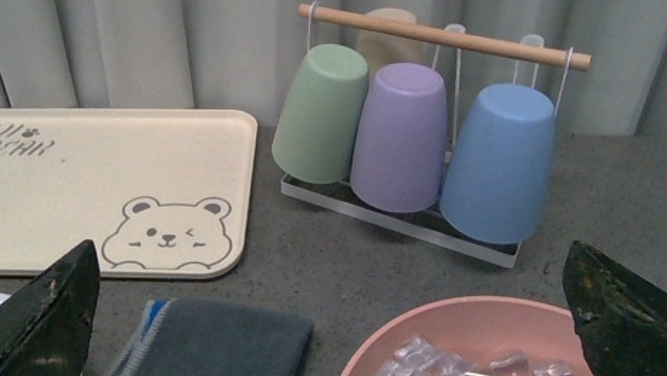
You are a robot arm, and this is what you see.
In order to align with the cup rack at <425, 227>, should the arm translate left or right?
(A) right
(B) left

(A)

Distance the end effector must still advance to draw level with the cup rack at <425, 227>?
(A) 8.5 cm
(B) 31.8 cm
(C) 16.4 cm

(B)

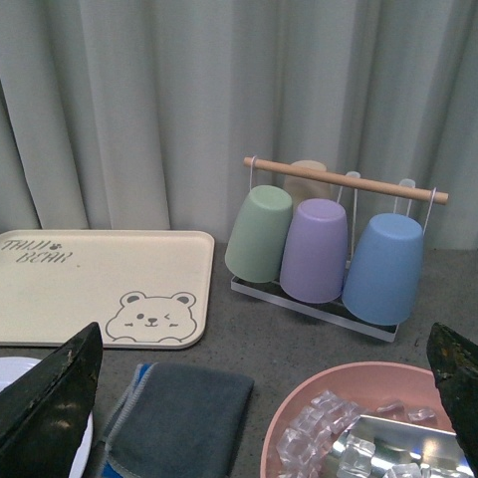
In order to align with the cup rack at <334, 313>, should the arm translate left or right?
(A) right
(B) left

(A)

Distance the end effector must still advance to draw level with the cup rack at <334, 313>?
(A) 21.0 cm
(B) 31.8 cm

(B)

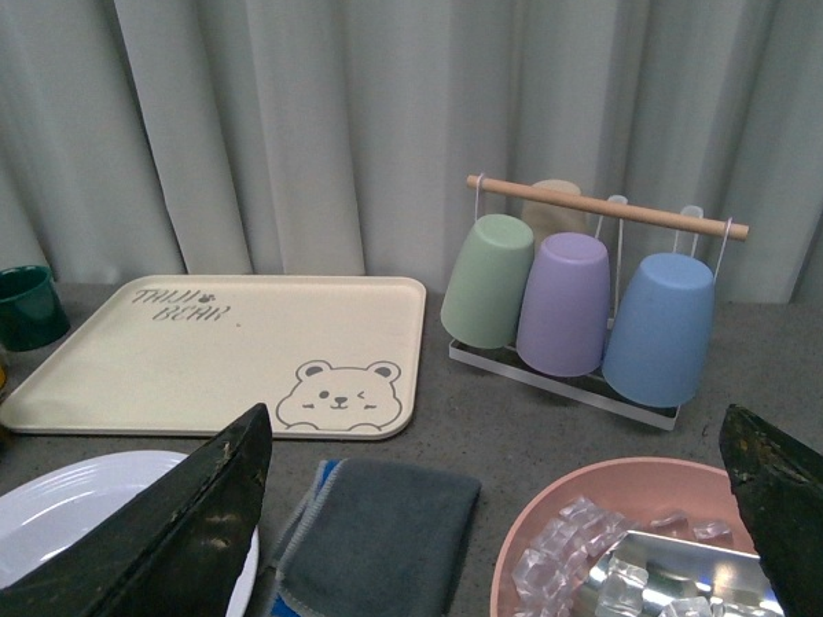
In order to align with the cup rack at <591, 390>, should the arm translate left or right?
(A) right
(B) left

(A)

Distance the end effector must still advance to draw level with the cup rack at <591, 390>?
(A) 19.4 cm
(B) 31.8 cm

(B)

